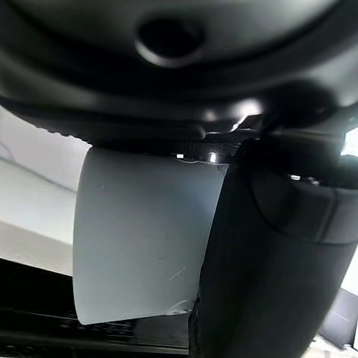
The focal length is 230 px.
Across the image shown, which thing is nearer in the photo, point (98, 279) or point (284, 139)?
point (284, 139)

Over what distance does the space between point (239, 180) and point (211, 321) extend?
2.08 inches

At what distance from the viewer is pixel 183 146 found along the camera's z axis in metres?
0.085

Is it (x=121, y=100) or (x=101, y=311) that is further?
(x=101, y=311)

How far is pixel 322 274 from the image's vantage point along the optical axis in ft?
0.189

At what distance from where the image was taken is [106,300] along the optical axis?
86mm

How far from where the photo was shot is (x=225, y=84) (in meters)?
0.049

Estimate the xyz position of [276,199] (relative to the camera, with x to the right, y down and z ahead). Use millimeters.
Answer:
(24, 5, 54)

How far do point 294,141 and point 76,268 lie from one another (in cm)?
8.4

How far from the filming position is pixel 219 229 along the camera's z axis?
0.074 metres

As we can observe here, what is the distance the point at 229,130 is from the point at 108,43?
0.034 m

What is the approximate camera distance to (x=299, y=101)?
0.051 metres

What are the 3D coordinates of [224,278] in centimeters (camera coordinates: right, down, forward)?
(1.5, 3.2, 7.1)

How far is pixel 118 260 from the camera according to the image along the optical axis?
3.32 inches

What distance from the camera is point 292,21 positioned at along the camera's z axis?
0.127 feet

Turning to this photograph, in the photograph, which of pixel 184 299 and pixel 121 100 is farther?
pixel 184 299

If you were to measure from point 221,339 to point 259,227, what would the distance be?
4.6 cm

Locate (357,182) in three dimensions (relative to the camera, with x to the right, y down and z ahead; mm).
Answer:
(47, 1, 56)

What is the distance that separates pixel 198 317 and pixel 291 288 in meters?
0.042

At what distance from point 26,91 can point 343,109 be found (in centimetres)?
7.4

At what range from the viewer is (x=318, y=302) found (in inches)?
2.41
